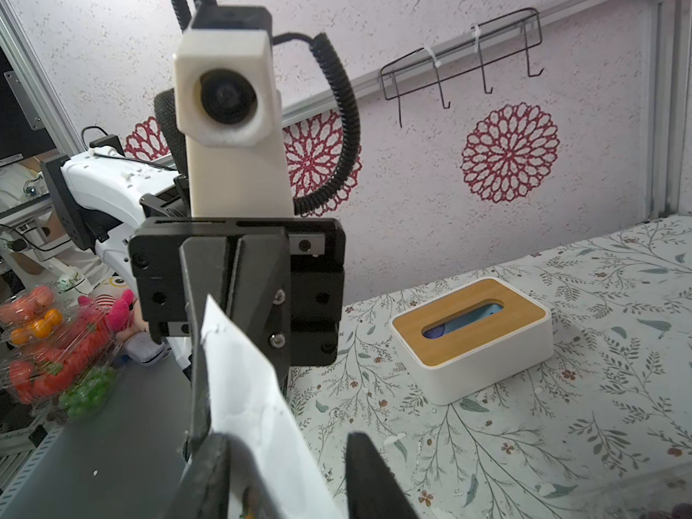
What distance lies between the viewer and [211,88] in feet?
0.409

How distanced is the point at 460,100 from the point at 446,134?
5.8 centimetres

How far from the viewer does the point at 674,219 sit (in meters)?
0.705

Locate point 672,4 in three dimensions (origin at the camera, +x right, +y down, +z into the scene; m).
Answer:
(0.489, -0.364, 0.626)

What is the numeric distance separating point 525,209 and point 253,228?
0.735m

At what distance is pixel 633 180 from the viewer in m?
0.767

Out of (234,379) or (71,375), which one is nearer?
(234,379)

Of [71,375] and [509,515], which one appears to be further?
[71,375]

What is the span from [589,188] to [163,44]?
83.7cm

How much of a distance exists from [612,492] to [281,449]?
416 mm

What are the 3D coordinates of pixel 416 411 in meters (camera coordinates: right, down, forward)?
(0.087, 0.185, 0.490)

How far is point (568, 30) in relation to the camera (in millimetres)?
646

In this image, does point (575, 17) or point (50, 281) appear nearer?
point (575, 17)

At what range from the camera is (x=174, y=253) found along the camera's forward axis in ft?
0.483

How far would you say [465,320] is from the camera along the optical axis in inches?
20.85

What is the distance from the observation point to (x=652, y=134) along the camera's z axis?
2.373 ft

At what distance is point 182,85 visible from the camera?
123 millimetres
